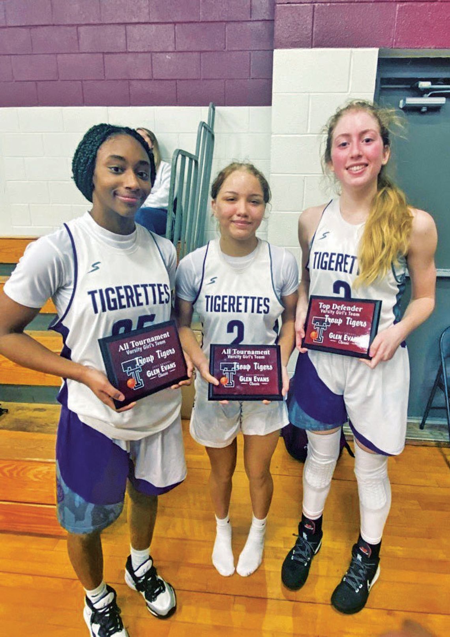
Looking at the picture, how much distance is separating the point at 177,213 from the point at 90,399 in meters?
1.42

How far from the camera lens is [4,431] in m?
1.95

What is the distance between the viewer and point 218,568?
159cm

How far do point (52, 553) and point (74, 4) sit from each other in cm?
331

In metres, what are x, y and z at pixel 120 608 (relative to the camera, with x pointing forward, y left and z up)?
(1.46, 0.39, -1.09)

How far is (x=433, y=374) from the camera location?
8.45ft

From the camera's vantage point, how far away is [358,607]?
1.44 metres

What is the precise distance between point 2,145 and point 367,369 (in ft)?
10.4

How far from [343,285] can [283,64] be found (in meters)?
1.44

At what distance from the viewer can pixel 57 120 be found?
291cm

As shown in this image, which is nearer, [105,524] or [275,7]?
[105,524]

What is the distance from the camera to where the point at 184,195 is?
2939mm

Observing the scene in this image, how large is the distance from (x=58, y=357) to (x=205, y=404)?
55 centimetres

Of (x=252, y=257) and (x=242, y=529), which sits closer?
(x=252, y=257)

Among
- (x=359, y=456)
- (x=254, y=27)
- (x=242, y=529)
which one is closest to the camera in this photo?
(x=359, y=456)

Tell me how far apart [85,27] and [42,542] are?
3.16m

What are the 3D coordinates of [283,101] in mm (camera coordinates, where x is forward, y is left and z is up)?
(2111, -315, 1175)

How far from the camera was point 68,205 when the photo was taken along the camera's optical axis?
313cm

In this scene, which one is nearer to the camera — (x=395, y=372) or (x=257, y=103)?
(x=395, y=372)

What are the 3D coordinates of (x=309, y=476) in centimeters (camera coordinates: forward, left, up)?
(154, -33, -62)

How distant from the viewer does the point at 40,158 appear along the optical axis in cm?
304

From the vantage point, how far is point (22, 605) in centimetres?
148

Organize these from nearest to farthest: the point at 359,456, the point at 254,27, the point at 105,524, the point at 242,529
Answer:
1. the point at 105,524
2. the point at 359,456
3. the point at 242,529
4. the point at 254,27
